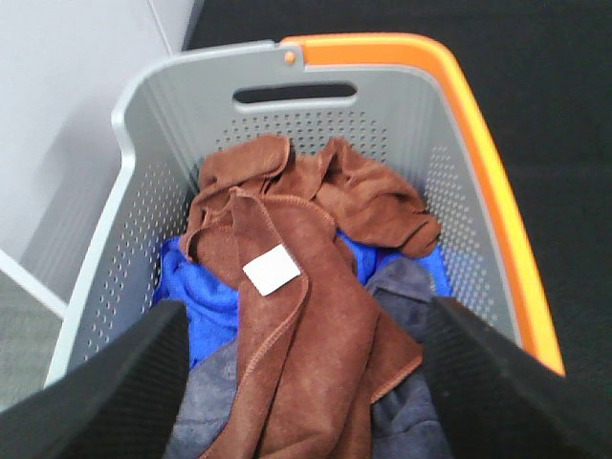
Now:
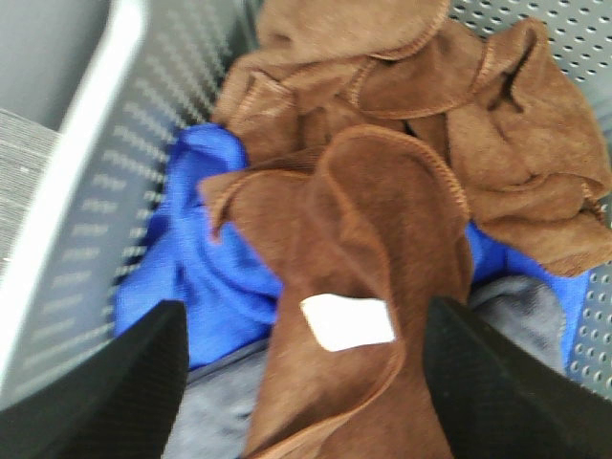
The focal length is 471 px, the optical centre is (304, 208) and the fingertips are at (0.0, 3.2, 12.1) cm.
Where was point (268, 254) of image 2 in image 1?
[226, 277]
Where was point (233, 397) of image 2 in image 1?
[224, 362]
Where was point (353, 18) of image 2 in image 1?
[244, 158]
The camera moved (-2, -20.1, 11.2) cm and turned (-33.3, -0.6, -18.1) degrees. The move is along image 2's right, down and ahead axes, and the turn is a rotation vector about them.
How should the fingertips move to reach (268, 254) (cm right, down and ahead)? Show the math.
In image 1: (226, 277)
Lens distortion: small
Corrected for the turn = (226, 277) rotated by (33.3, 0.6, 18.1) degrees = (251, -38)
Shift in y = -38 − 254 = -292 px
Pixels from centre = -38 − 208 = -246 px
Depth = (focal length × move down − pixels from centre × move ahead) ÷ shift = (471 × (-20.1) − (-246) × 11.2) ÷ (-292) = (-9467.1 − (-2755.2)) ÷ (-292) = -6711.9 ÷ (-292) = 23.0 cm
Right of the camera = (x − centre x) × depth ÷ focal length = (268 − 304) × 23.0 ÷ 471 = -1.8 cm
Down from the camera = (y − centre y) × depth ÷ focal length = (254 − 208) × 23.0 ÷ 471 = 2.2 cm
From the fingertips = (right, down, depth) − fingertips = (-1.8, 2.2, 23.0) − (0.0, 3.2, 12.1) = (-1.8, -1.0, 10.9) cm
Between the fingers? no
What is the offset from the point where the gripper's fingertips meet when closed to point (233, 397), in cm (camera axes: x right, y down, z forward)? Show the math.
In image 1: (224, 362)
Lens distortion: small
Corrected for the turn = (224, 362) rotated by (33.3, 0.6, 18.1) degrees = (229, 52)
Shift in y = 52 − 397 = -345 px
Pixels from centre = 52 − 208 = -156 px
Depth = (focal length × move down − pixels from centre × move ahead) ÷ shift = (471 × (-20.1) − (-156) × 11.2) ÷ (-345) = (-9467.1 − (-1747.2)) ÷ (-345) = -7719.9 ÷ (-345) = 22.4 cm
Right of the camera = (x − centre x) × depth ÷ focal length = (233 − 304) × 22.4 ÷ 471 = -3.4 cm
Down from the camera = (y − centre y) × depth ÷ focal length = (397 − 208) × 22.4 ÷ 471 = 9.0 cm
From the fingertips = (right, down, depth) − fingertips = (-3.4, 9.0, 22.4) − (0.0, 3.2, 12.1) = (-3.4, 5.8, 10.3) cm
Between the fingers? no
